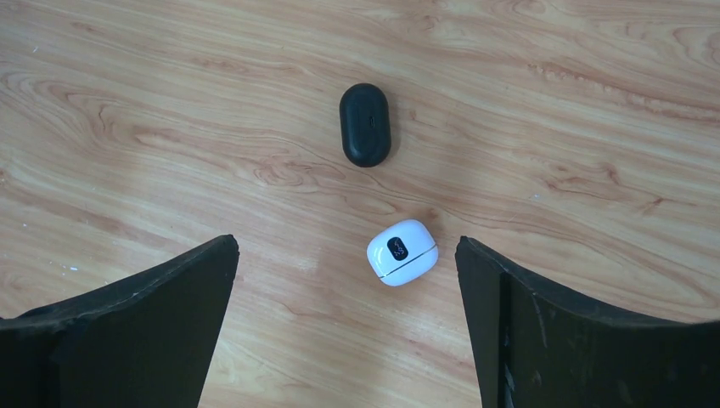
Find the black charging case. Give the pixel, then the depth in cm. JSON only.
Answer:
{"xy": [365, 125], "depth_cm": 28.7}

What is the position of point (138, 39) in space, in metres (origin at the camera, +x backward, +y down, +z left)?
(-0.340, -0.153, 0.205)

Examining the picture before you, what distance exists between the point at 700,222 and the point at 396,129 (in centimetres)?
24.2

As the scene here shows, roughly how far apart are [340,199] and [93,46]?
0.28 metres

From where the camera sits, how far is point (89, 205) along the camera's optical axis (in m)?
0.35

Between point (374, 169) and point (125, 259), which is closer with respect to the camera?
point (374, 169)

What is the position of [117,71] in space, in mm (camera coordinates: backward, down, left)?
(-345, -124, 228)

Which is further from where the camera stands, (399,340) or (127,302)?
(399,340)

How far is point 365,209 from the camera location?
313 millimetres

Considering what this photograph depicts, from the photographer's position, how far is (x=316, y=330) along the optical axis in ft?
1.06

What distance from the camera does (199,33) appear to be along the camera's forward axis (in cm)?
33.1

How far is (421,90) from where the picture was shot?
0.30 m

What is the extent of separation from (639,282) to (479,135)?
6.67 inches

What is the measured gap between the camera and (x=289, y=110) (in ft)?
1.05

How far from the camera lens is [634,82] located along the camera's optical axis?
27.7 centimetres

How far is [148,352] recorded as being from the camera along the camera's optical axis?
0.09 metres

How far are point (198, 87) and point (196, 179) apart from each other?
3.31 inches

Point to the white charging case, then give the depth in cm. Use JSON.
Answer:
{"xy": [402, 252], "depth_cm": 28.6}

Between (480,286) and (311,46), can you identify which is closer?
(480,286)
